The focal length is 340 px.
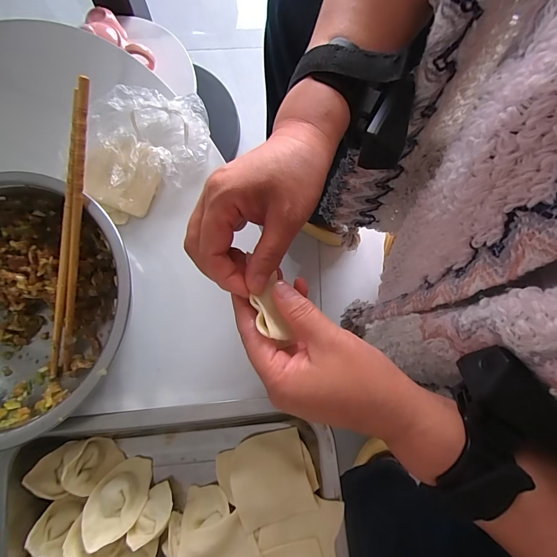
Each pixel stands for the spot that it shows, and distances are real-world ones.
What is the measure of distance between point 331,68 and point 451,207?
0.395 ft

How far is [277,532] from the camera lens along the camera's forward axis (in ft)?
0.81

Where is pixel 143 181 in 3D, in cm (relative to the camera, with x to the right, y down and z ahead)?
(-13.0, -9.4, 32.6)

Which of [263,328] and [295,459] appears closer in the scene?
[263,328]

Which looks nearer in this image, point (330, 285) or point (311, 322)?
point (311, 322)

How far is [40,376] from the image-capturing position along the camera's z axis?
302 millimetres

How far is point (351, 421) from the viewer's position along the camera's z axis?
0.19m

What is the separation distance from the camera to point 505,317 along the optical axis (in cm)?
18.5

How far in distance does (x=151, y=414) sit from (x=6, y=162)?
52.3 cm

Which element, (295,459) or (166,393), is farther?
(166,393)

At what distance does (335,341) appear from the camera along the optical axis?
0.644 feet

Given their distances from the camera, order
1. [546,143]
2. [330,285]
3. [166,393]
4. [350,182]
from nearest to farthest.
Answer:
[546,143] < [166,393] < [350,182] < [330,285]

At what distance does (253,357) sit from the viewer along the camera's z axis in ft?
0.68

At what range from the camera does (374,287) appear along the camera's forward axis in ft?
2.33

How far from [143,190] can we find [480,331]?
304 millimetres

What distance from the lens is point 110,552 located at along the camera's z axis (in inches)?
10.07

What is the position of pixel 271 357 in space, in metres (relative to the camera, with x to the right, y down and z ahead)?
(-0.004, 0.048, 0.205)

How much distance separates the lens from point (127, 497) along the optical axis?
0.27m

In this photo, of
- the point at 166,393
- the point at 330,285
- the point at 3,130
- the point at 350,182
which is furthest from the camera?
the point at 330,285

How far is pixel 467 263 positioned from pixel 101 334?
312mm

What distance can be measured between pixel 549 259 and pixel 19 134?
67.3 cm

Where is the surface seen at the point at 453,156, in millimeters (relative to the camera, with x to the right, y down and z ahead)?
(115, -80, 223)

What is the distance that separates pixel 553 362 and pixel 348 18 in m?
0.25
